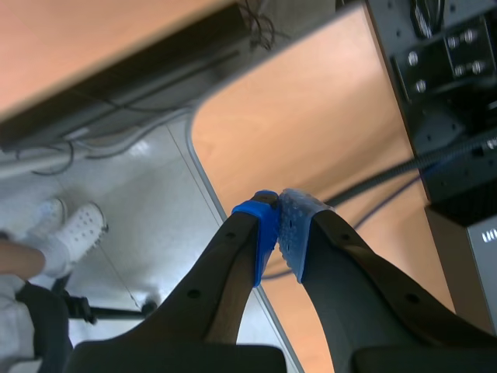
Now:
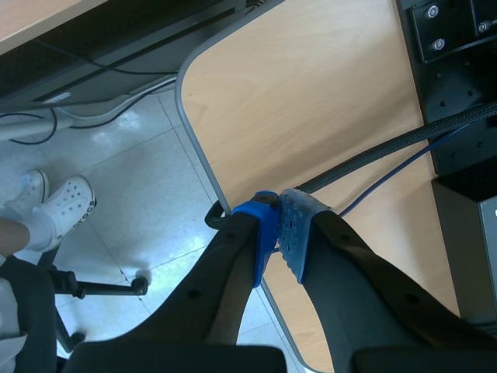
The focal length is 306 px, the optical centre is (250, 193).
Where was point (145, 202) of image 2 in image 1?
[155, 227]
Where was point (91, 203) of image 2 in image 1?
[102, 229]
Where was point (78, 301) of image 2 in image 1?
[90, 327]
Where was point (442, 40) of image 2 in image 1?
[423, 83]
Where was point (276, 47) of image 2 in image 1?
[275, 92]
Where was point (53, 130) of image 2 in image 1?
[69, 162]
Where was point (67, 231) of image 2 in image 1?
[80, 256]
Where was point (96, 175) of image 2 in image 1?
[109, 202]
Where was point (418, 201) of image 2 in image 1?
[413, 226]
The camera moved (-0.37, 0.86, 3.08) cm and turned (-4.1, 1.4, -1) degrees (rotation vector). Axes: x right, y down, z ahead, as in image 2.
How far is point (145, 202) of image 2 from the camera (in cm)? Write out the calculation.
Same point in image 1: (155, 227)
Lens distortion: small
Corrected for the turn = (155, 227) rotated by (4.1, -1.4, 1) degrees = (147, 203)
Shift in x = 147 - 145 = 2 px, too small to triangulate
Estimated depth ≈ 106.0 cm
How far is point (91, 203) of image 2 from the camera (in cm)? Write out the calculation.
Same point in image 1: (102, 229)
Lens distortion: small
Corrected for the turn = (102, 229) rotated by (4.1, -1.4, 1) degrees = (93, 205)
Shift in x = 93 - 91 = 2 px, too small to triangulate
Estimated depth ≈ 98.2 cm
